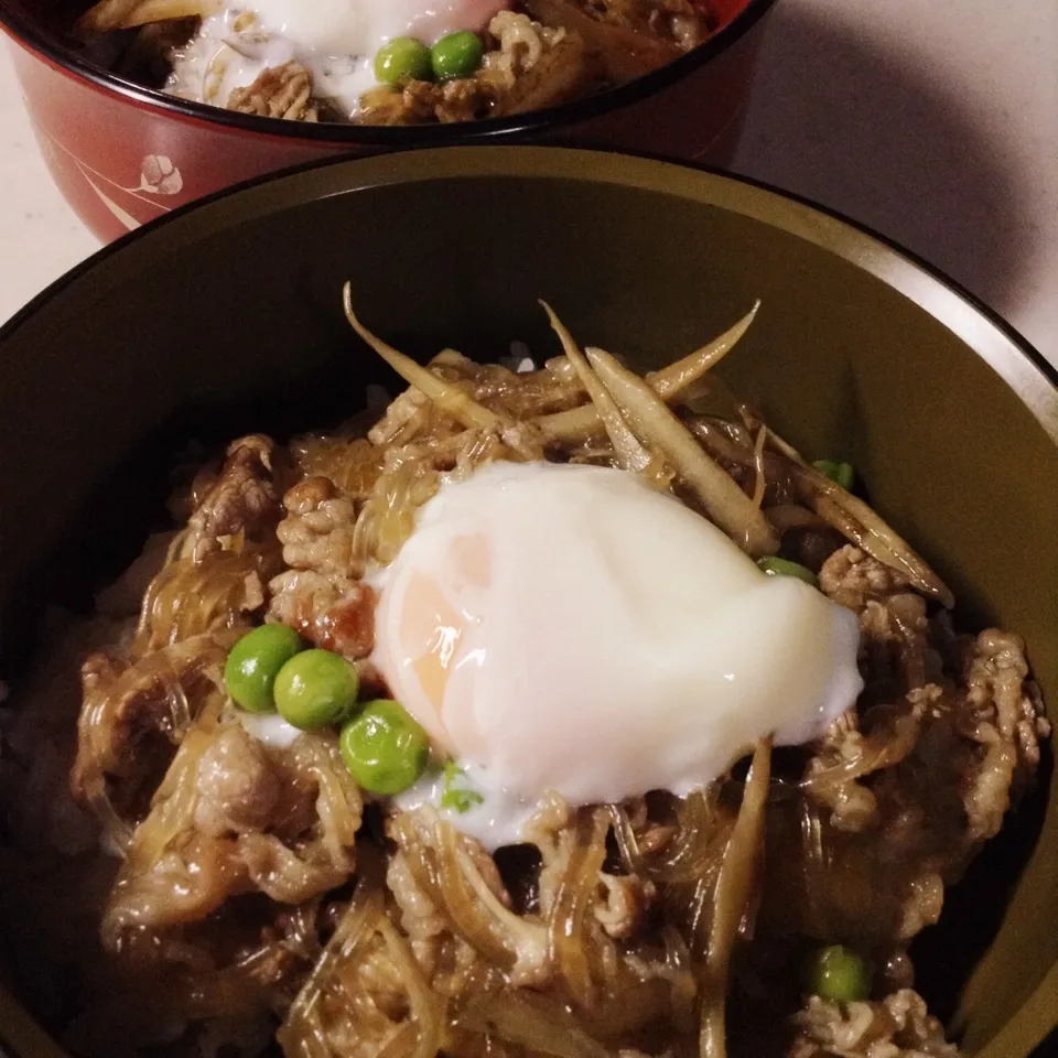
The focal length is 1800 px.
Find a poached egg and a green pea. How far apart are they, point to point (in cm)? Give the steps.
Poached egg: pixel (595, 641), depth ~ 20.5 cm
Green pea: pixel (384, 748), depth ~ 20.7 cm
Offset in the image plane ~ 2.7 cm
Depth offset = 20.7 - 20.5 = 0.2 cm
Straight-line distance = sqrt(offset in the image plane**2 + depth offset**2) = sqrt(2.7**2 + 0.2**2) = 2.7 cm
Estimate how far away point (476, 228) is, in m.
0.24
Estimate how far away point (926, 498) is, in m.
0.24
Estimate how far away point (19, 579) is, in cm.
23.0
